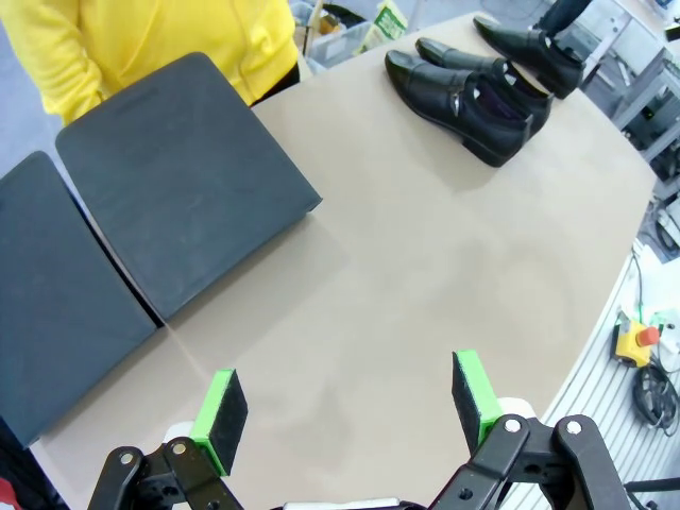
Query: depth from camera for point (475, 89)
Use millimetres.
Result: It's 513 millimetres away.
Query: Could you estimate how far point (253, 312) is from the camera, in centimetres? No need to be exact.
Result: Its depth is about 43 centimetres.
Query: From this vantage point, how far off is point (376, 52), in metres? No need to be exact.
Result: 0.63 metres from the camera.
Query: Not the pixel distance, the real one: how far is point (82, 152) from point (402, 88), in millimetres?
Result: I'd say 474 millimetres.
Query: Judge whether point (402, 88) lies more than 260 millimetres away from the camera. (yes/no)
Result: yes
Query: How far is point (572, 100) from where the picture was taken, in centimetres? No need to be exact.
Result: Around 71 centimetres.
